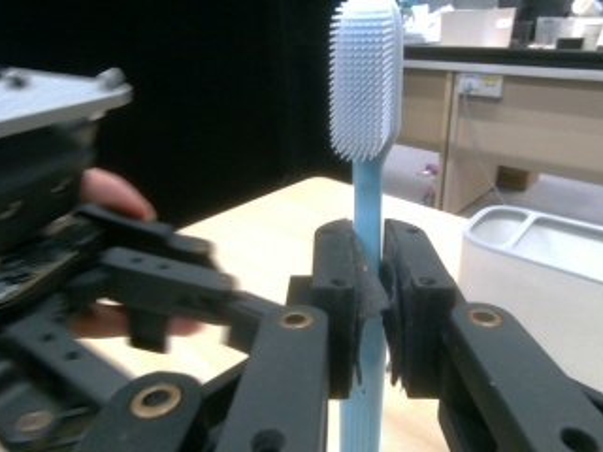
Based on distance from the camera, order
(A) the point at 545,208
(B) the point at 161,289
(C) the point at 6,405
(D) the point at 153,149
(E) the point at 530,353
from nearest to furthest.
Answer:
(E) the point at 530,353 → (C) the point at 6,405 → (B) the point at 161,289 → (D) the point at 153,149 → (A) the point at 545,208

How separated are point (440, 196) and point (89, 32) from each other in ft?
4.551

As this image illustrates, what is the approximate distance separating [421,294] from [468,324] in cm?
1.0

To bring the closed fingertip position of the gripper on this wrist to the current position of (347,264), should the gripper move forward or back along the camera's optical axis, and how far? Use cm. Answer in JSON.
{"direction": "back", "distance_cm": 2.9}

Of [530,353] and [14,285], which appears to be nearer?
[530,353]

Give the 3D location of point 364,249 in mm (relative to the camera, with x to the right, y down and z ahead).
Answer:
(15, 6, 96)

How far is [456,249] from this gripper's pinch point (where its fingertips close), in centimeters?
40.3

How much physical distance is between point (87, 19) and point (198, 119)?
40.8cm

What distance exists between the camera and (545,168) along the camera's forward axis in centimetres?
145.6

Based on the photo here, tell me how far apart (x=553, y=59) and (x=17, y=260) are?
1.150 m

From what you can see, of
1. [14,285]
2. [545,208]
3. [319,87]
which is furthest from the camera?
[545,208]

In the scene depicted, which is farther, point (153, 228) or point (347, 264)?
point (153, 228)

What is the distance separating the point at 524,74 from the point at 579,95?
0.188 m

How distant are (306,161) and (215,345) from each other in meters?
1.338

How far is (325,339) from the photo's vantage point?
0.210 ft

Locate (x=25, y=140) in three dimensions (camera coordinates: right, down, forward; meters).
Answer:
(-0.088, -0.028, 0.137)

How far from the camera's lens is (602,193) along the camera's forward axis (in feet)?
6.837

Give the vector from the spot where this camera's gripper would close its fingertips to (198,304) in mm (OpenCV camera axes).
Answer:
(-55, 23, 46)

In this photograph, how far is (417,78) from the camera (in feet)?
5.477

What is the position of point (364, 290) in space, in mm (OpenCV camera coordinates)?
(13, 13, 83)

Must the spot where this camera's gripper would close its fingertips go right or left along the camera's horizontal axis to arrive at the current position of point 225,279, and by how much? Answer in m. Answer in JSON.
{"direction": "left", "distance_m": 0.045}

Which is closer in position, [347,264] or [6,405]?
[347,264]

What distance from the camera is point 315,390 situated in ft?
0.174

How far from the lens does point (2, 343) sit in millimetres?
118

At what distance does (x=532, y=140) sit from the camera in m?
1.451

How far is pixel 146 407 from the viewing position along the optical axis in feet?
0.181

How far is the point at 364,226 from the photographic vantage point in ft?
0.312
